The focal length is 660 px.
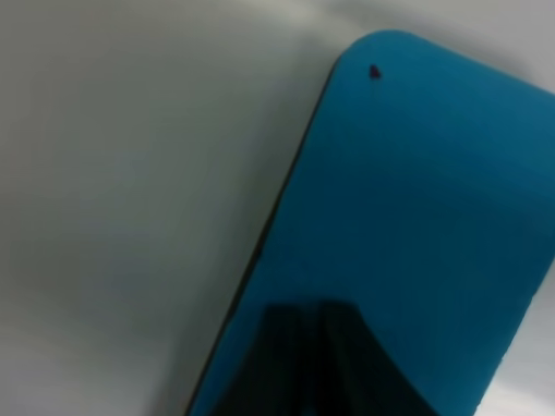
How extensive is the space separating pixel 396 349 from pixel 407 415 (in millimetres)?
34

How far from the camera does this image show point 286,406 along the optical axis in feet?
0.291

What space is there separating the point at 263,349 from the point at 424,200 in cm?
3.7

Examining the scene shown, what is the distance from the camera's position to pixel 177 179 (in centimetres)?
12.5

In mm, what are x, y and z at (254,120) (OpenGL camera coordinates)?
(-4, 16, -121)

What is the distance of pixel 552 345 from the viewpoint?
0.437 ft

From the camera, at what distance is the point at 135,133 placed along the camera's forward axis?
0.405ft

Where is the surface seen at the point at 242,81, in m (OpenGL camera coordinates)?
(-0.006, 0.023, -0.120)

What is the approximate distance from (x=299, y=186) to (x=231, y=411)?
0.042 metres

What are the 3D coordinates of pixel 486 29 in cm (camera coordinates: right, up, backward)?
(3.9, 3.3, -12.3)

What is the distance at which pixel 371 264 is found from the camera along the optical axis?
115 millimetres

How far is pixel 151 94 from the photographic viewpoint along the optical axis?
12.3 cm

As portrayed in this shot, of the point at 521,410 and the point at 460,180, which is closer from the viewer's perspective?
the point at 460,180

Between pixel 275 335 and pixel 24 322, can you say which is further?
pixel 24 322

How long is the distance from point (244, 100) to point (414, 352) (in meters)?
0.054

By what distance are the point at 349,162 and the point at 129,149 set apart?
42 millimetres

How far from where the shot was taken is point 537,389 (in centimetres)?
13.5

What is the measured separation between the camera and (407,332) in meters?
0.117

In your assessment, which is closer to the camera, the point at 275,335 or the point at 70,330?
the point at 275,335

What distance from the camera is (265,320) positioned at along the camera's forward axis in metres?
0.112
